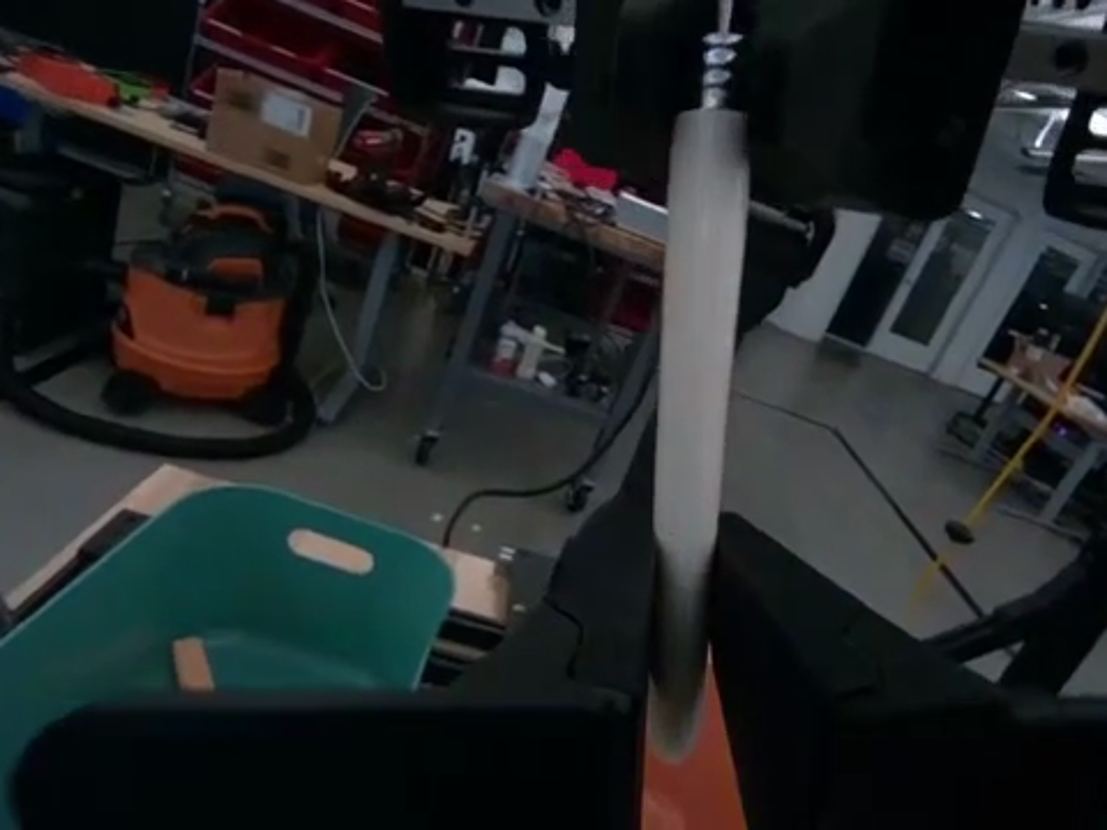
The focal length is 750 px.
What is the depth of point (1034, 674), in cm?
61.0
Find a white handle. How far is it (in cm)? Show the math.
Location: (669, 660)
Edge pixels: (671, 757), (714, 108)
Span in the image = √((714 − 671)² + (757 − 108)²) = 650 px
Real span ≈ 8.5 cm
Distance = focal length × real span / span in the image = 750 × 8.5 / 650 = 9.8 cm
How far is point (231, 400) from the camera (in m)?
2.445
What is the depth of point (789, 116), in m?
0.088
